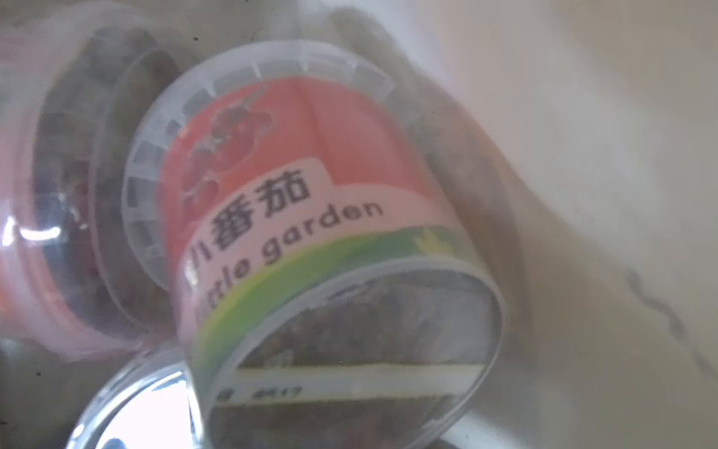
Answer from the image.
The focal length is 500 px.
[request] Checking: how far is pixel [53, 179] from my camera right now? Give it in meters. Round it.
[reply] 0.11
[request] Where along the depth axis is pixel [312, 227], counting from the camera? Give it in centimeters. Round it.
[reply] 9
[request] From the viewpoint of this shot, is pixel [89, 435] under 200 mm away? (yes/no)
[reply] yes
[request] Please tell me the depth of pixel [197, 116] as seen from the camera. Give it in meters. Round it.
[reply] 0.11
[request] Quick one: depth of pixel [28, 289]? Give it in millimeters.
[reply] 113
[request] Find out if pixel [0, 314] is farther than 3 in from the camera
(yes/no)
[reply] yes
